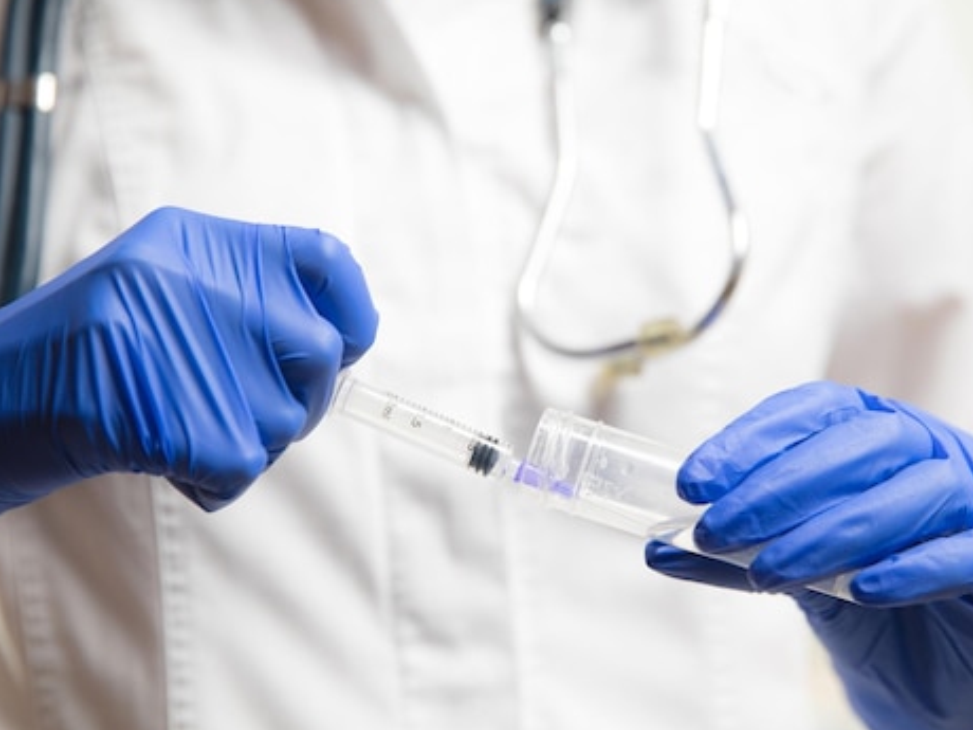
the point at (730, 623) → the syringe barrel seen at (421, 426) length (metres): 0.140
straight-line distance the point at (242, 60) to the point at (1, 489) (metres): 0.166
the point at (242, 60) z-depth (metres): 0.645
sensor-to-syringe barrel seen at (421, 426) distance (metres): 0.600
